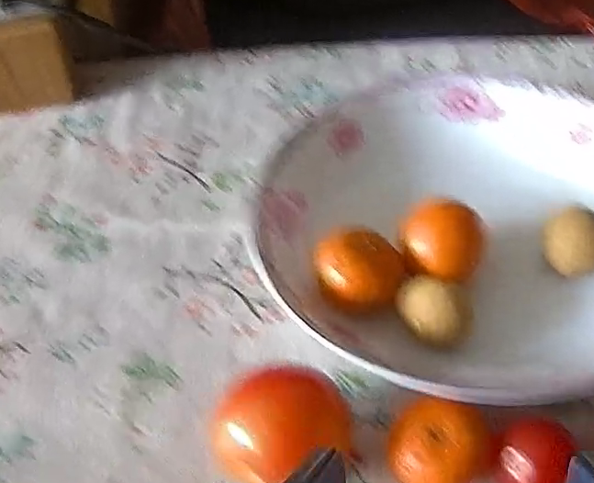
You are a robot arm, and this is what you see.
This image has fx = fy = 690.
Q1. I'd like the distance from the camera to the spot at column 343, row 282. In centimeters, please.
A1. 23.5 centimeters

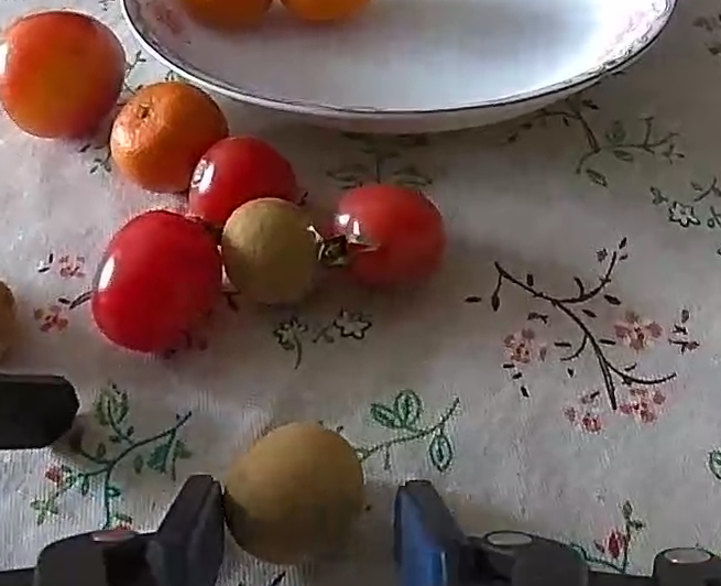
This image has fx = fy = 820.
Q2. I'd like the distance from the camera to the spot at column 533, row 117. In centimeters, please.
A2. 24.0 centimeters

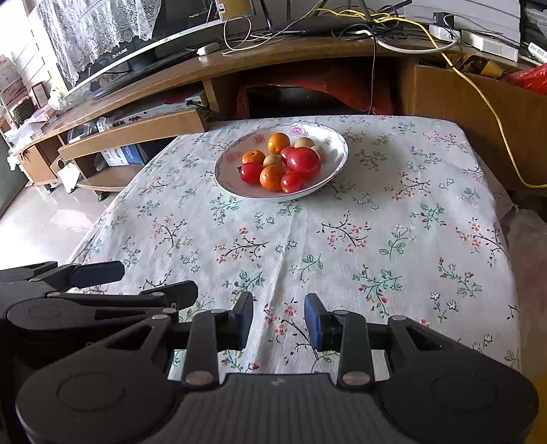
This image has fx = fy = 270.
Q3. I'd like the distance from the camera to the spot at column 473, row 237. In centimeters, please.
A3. 22.1 centimeters

